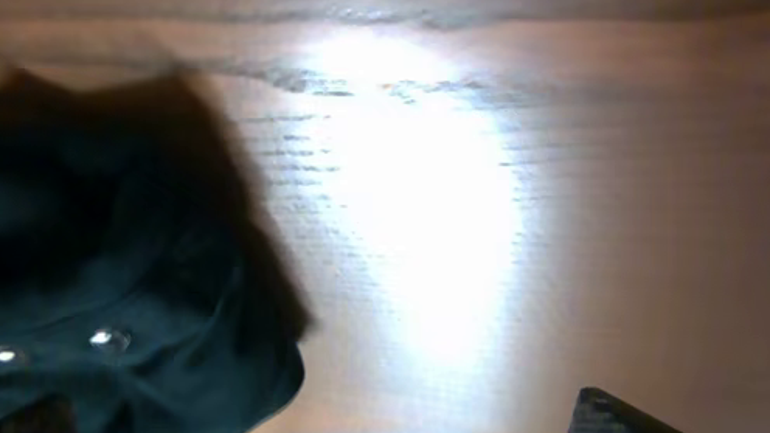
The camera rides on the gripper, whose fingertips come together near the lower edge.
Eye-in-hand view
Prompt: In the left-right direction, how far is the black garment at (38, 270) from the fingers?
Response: For the fingers to line up with the black garment at (38, 270), the hand should shift 3.3 in left.

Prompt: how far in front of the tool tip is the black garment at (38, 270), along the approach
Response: Counting only the direction the gripper points, the black garment at (38, 270) is ahead of the jaw tips by 2.4 in.

